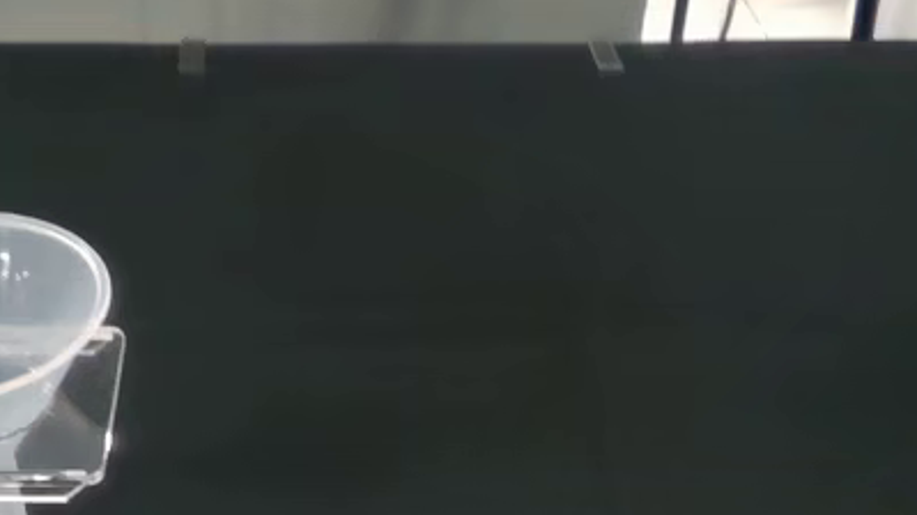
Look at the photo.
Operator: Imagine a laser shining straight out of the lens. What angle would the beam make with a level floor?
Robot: 36°.
